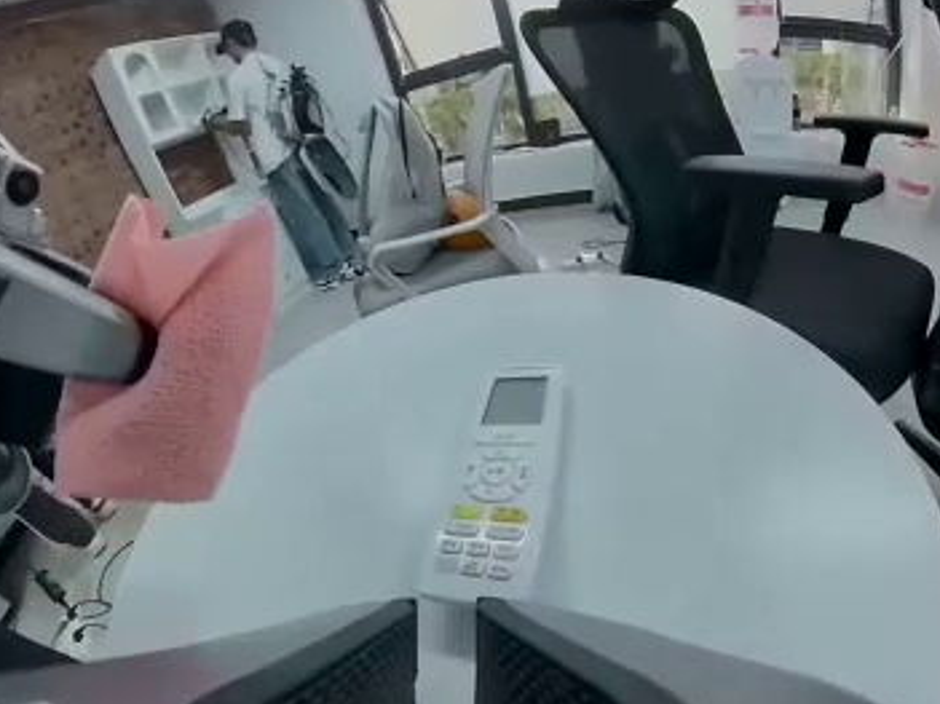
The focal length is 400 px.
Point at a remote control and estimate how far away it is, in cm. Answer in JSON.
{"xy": [483, 552], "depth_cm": 16.6}
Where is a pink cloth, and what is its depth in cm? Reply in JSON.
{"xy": [153, 437], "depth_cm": 11.5}
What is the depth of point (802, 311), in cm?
53.4
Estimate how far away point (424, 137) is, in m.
0.88
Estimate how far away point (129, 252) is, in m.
0.11
